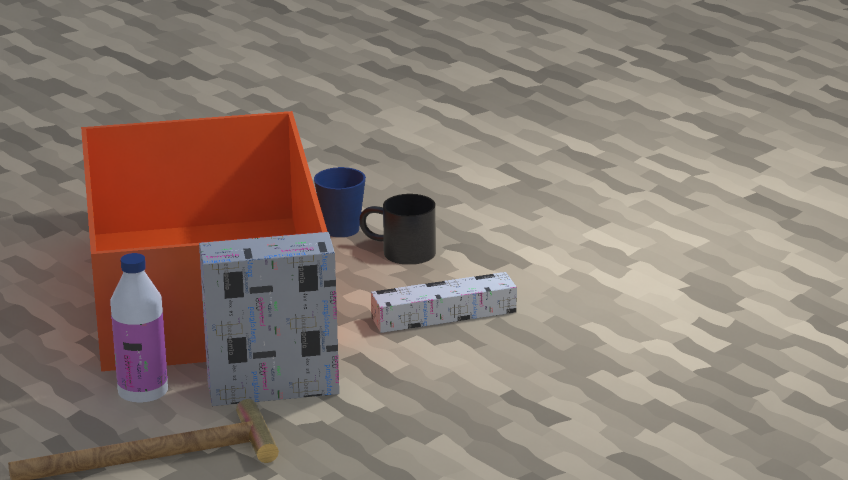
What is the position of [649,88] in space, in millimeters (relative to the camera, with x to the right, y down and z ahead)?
(373, -250, 3696)

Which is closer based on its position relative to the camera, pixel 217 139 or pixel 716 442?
pixel 716 442

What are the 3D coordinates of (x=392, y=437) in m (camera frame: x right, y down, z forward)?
(-0.038, 0.241, 2.732)

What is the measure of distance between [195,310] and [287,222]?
419 mm

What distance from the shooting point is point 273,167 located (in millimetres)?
3229

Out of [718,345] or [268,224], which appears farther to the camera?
[268,224]

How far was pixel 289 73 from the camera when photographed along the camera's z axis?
12.370 ft

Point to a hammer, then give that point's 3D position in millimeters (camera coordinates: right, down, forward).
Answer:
[156, 447], at (-320, 249, 2680)

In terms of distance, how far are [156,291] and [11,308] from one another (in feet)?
1.141

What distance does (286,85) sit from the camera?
3724mm

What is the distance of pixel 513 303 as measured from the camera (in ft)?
9.857

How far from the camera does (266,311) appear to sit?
2.754m

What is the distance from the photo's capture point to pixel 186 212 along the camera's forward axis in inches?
127.45

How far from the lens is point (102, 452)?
2664mm

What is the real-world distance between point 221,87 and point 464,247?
714 millimetres

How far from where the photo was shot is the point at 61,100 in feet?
12.065

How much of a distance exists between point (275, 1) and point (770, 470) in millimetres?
1727

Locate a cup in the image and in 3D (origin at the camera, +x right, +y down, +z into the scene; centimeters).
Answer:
[340, 199], at (-11.9, -5.8, 318.1)

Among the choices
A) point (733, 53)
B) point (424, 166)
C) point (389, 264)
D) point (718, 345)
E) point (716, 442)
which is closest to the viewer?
point (716, 442)
